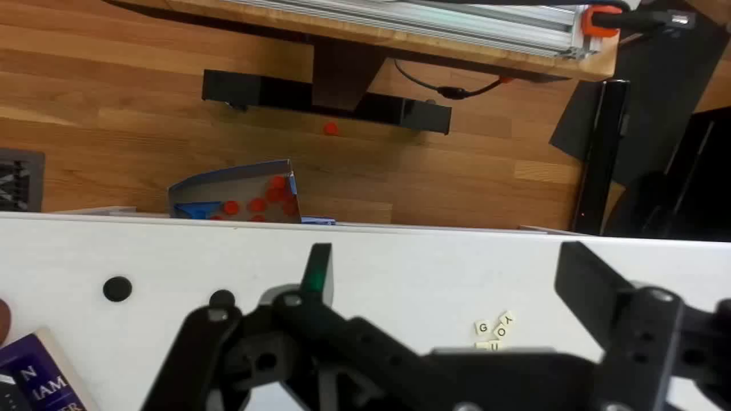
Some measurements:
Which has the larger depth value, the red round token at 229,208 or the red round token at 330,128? the red round token at 330,128
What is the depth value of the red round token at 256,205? 92 cm
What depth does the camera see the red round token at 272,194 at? 92 cm
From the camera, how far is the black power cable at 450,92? 94 cm
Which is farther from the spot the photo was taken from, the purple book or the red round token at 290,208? the red round token
